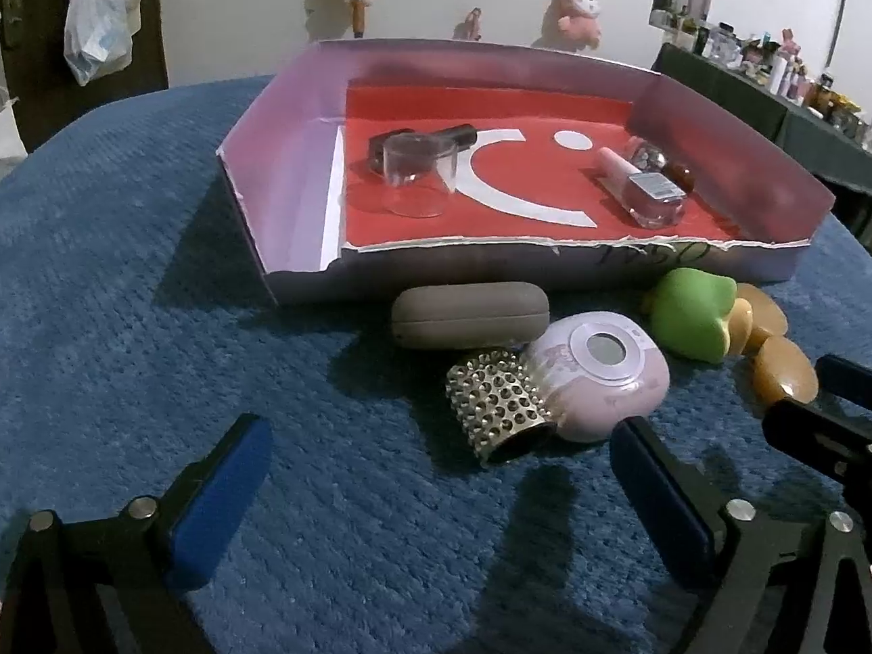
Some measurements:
<question>To push the studded cuff at (494, 403) closer to the polish bottle at (646, 188), which way in the camera image should the gripper shove it, right or left?</question>
<answer>Right.</answer>
<question>If a crop mistakenly cut the polish bottle at (646, 188) out of the photo, which half was kept, left or right?</question>
<answer>Left.</answer>
